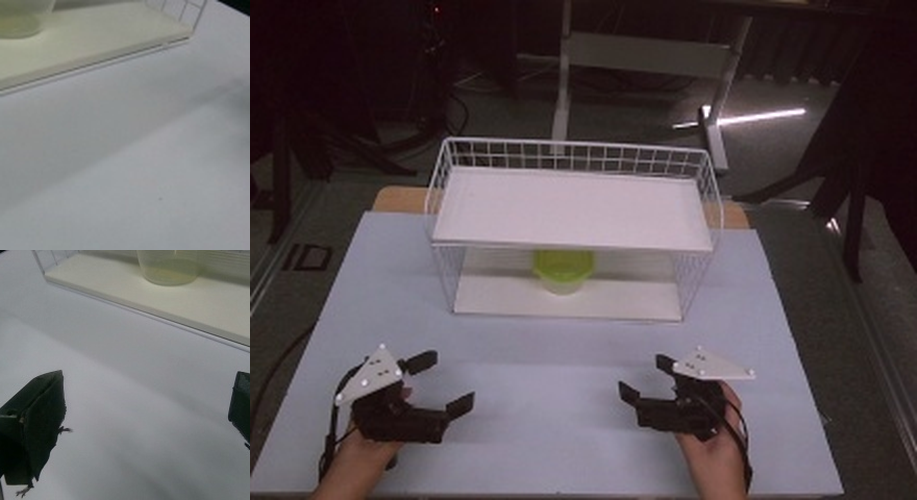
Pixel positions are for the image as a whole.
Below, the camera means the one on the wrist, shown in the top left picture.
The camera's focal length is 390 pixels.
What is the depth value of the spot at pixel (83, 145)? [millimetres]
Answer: 249mm.
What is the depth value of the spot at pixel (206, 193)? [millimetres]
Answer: 250mm.
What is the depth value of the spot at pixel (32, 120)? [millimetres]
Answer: 253mm.
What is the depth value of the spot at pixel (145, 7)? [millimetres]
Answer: 456mm.
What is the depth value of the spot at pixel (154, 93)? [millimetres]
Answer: 334mm.
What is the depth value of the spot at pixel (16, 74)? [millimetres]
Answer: 265mm.
